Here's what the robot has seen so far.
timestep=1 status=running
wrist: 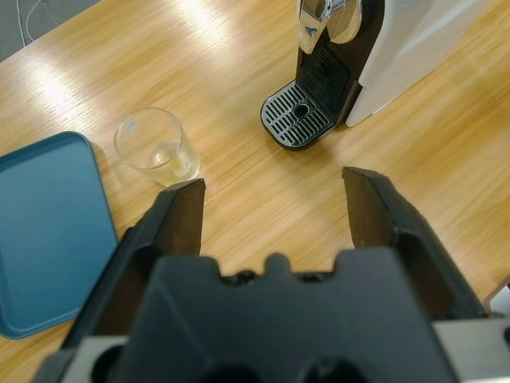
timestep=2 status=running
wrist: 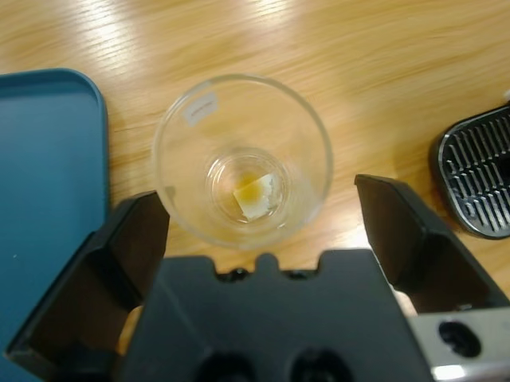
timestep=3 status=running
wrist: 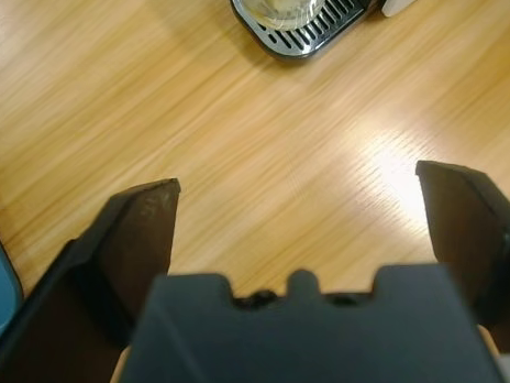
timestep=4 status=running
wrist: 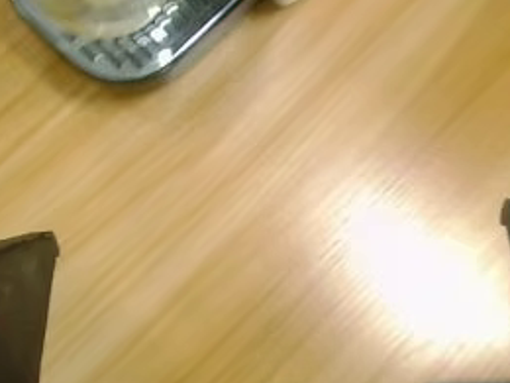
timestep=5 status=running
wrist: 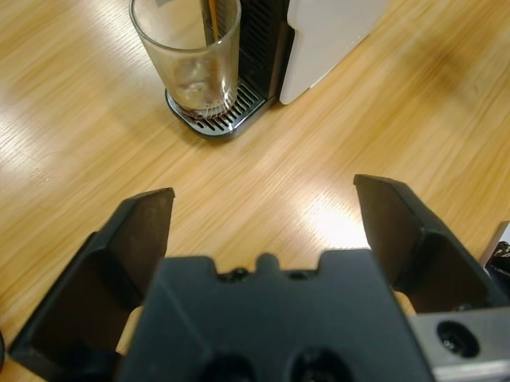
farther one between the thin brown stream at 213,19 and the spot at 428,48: the spot at 428,48
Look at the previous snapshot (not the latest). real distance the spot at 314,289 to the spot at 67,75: 6 in
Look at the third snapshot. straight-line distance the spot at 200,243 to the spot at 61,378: 7 in
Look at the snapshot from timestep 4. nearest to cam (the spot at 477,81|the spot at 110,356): the spot at 110,356
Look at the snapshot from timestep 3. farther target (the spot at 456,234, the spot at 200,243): the spot at 200,243
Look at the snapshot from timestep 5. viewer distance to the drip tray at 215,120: 9 in
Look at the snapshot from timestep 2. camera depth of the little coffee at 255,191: 7 in
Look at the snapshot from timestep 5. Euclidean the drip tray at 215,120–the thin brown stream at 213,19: 3 in
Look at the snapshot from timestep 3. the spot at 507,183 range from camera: 10 in
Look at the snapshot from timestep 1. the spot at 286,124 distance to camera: 14 in
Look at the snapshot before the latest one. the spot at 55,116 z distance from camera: 11 in
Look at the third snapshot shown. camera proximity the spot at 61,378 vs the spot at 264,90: the spot at 61,378
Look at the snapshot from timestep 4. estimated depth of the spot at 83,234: 10 in
